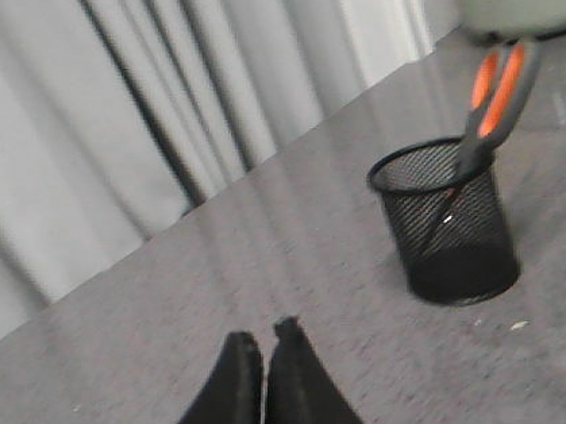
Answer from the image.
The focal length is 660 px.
The surface at [80, 303] lies at a distance from the surface at [39, 288] of about 6 centimeters.
The surface at [124, 218] lies at a distance from the surface at [536, 150] of about 44 centimeters.
The surface at [104, 108] lies at a distance from the surface at [449, 311] of about 47 centimeters.
From the viewpoint of this photo, the surface at [80, 303] is 67 centimeters away.
Of the surface at [364, 354] and the surface at [104, 108], the one sitting further away is the surface at [104, 108].
The distance between the lens and the surface at [39, 288] is 70 centimeters.
